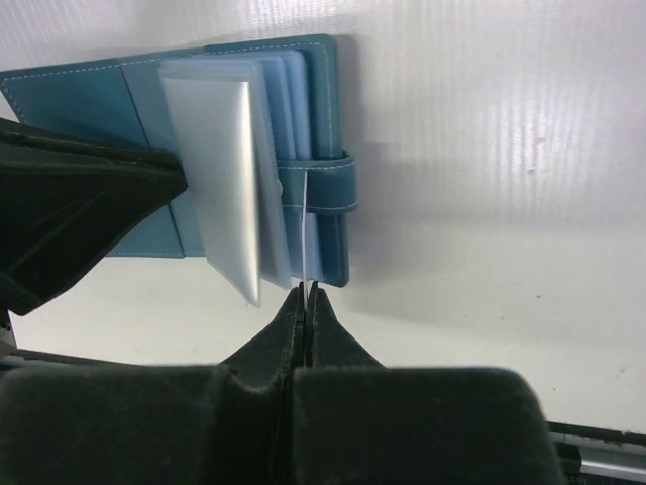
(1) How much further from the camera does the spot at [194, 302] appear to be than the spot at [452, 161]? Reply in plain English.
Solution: Approximately 0.082 m.
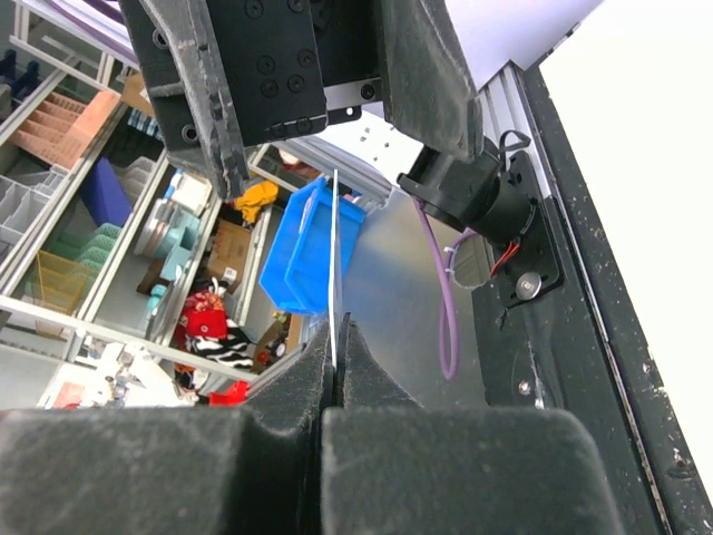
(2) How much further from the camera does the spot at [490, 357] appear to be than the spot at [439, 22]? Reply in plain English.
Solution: Approximately 0.340 m.
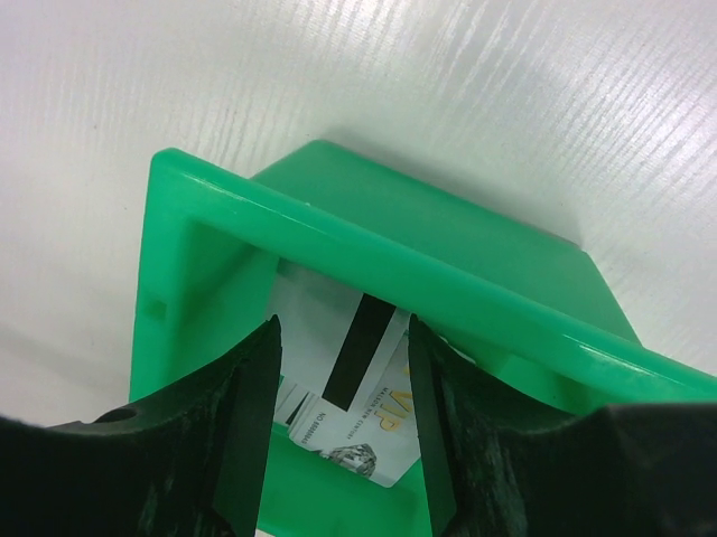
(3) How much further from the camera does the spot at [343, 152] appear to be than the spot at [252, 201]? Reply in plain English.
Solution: Approximately 0.055 m.
